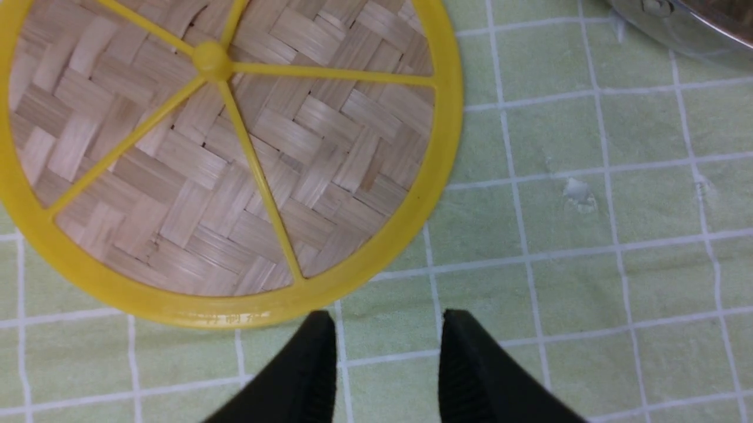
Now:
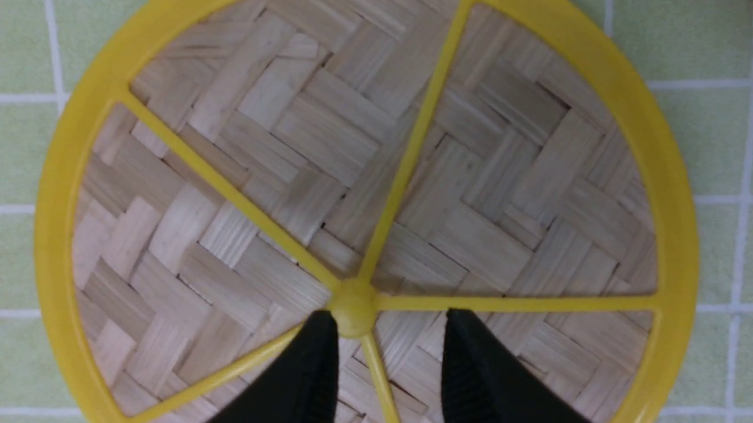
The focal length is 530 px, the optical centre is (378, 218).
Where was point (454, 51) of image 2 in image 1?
out of view
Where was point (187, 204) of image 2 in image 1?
[97, 28]
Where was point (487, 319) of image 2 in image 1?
[314, 82]
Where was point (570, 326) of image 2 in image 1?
[376, 94]
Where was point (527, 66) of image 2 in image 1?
out of view
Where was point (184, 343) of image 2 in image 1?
[93, 129]
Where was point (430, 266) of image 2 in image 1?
[271, 50]
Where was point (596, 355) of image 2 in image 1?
[399, 116]
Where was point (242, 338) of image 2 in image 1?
[138, 115]
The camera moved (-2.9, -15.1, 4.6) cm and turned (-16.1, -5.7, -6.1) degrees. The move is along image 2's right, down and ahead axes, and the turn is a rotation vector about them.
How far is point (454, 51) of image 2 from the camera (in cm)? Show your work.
In image 1: out of view, so can't triangulate
Depth by eye ≈ 15.6 cm
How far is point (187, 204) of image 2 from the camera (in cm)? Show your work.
In image 1: (97, 28)
Lens distortion: small
Corrected for the turn = (97, 28) rotated by (16.1, 5.7, 6.1) degrees = (154, -181)
Disparity in y = -181 - 204 = -385 px
Pixels from centre = -181 - 218 = -399 px
Depth = (focal length * move down - pixels from centre * move ahead) / disparity = (530 * (-15.1) - (-399) * 4.6) / (-385) = (-8003 - (-1835.4)) / (-385) = -6167.6 / (-385) = 16.0 cm
